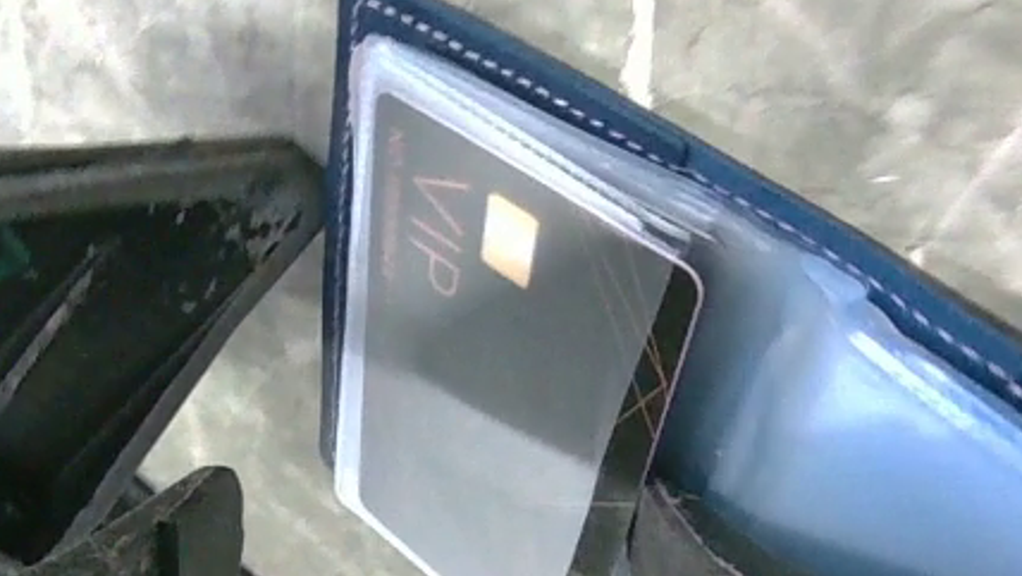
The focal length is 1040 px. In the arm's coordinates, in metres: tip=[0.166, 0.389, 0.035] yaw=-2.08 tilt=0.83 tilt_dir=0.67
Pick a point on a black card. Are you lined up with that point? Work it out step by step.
Black card: at (495, 376)
Going straight down, the gripper lands at: (505, 456)
Gap right in the image ≈ -0.003 m
Gap up in the image ≈ 0.013 m
Image right, in the arm's axes = (cos(yaw), sin(yaw)) = (cos(-2.08), sin(-2.08)) = (-0.487, -0.873)
Image up, in the arm's axes = (-sin(yaw), cos(yaw)) = (0.873, -0.487)
Move = gap right · image right + gap up · image up = -0.003 · (-0.487, -0.873) + 0.013 · (0.873, -0.487) = (0.013, -0.004) m
New position = tip + move = (0.166, 0.389) + (0.013, -0.004) = (0.179, 0.385) m
Distance to move = √(0.013² + (-0.004)²) = 0.014 m
Lined up (within 0.02 m)? 0.014 < 0.02, so yes
